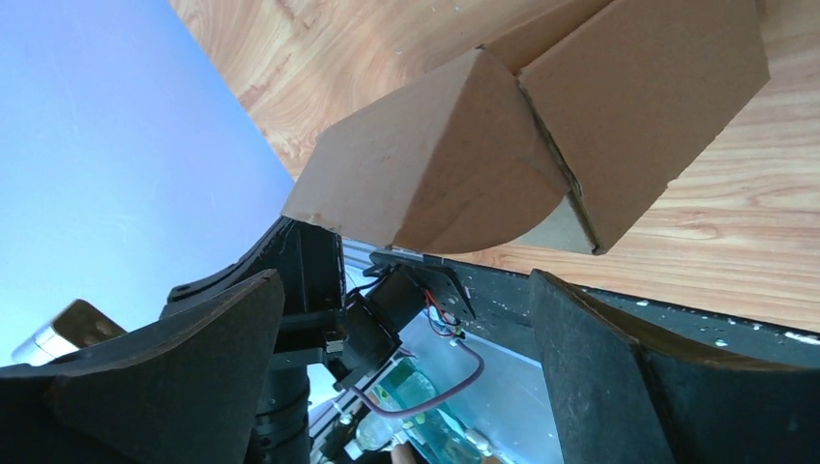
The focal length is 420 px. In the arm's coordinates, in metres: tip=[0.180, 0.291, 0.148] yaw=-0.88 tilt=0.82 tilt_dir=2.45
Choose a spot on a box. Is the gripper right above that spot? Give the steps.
Box: pixel (531, 145)
Spot straight below the gripper: (599, 100)
Error right in the image ≈ 0.023 m, after correcting for the viewing angle (in raw pixels, the point is left of the landing spot)
Error up in the image ≈ 0.065 m, after correcting for the viewing angle (in raw pixels, the point is below the landing spot)
Image right, in the arm's axes = (cos(yaw), sin(yaw)) = (cos(-0.88), sin(-0.88)) = (0.637, -0.771)
Image up, in the arm's axes = (-sin(yaw), cos(yaw)) = (0.771, 0.637)
Move = error right · image right + error up · image up = 0.023 · (0.637, -0.771) + 0.065 · (0.771, 0.637) = (0.065, 0.024) m
Goal = tip + move = (0.180, 0.291) + (0.065, 0.024) = (0.245, 0.315) m
Distance to move = √(0.065² + 0.024²) = 0.069 m
Lined up (within 0.02 m)? 0.069 ≥ 0.02, so no
